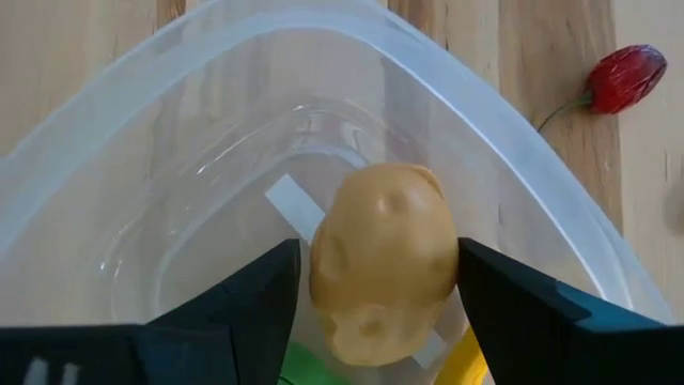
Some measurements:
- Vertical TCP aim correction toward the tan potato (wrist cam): up
